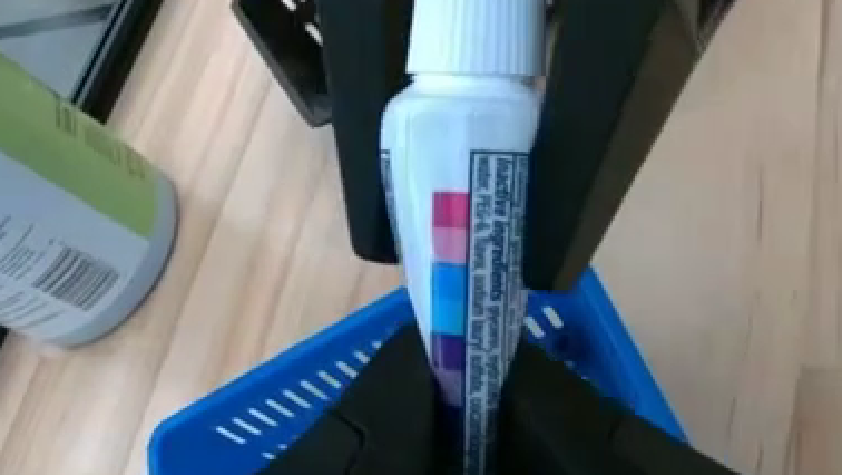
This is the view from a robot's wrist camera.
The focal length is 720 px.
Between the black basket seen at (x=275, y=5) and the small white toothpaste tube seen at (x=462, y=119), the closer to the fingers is the small white toothpaste tube.
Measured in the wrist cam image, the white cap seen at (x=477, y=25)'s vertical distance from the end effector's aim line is 5 cm up.
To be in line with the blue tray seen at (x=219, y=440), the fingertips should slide 7 cm to the left.
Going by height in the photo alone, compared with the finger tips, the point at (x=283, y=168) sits higher.
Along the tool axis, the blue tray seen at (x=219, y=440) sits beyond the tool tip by 11 cm.
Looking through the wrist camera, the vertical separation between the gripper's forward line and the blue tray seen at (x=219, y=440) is 9 cm down.
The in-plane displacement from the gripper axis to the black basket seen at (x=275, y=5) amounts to 7 cm to the left and 4 cm up.
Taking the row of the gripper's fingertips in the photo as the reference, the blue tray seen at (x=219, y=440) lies below it.
